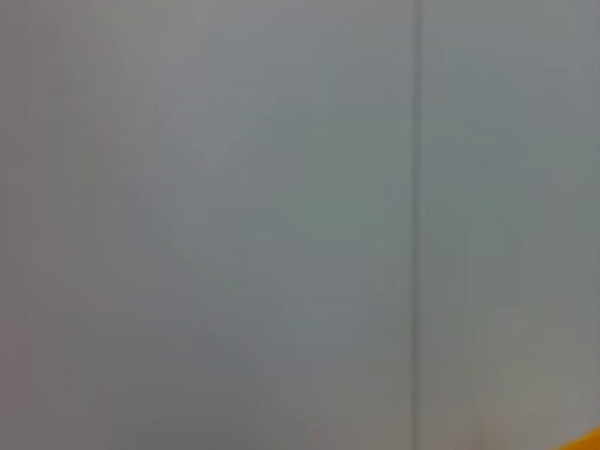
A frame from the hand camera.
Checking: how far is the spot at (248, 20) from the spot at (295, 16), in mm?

44 millimetres

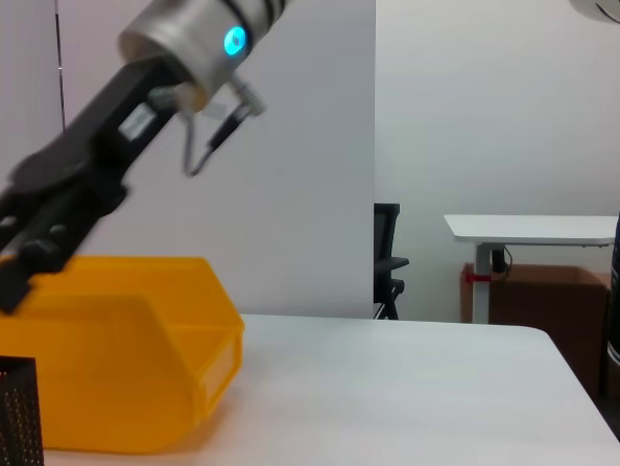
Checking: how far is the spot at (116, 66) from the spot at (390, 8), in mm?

1894 millimetres

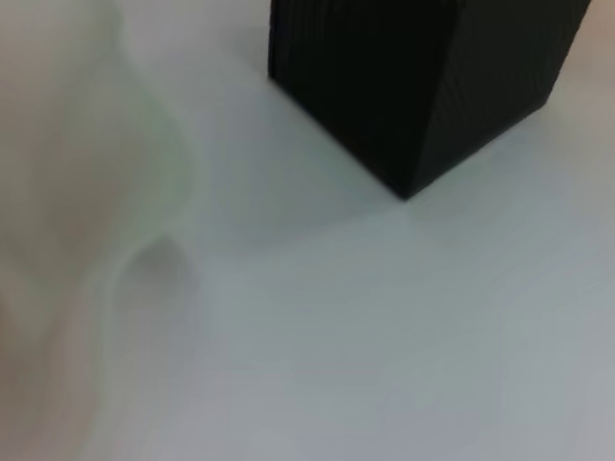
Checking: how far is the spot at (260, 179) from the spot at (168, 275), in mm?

47 millimetres

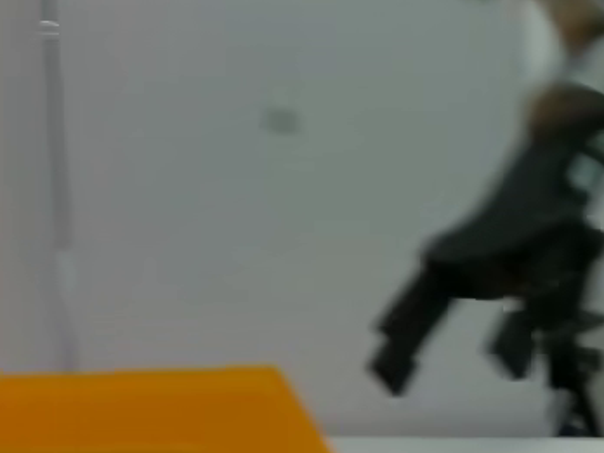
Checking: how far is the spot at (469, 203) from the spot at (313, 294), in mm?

151 millimetres

